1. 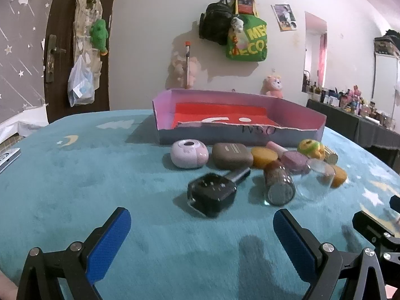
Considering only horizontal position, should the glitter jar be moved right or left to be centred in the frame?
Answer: left
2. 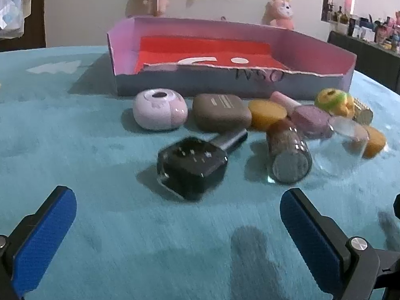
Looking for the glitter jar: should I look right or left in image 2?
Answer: right
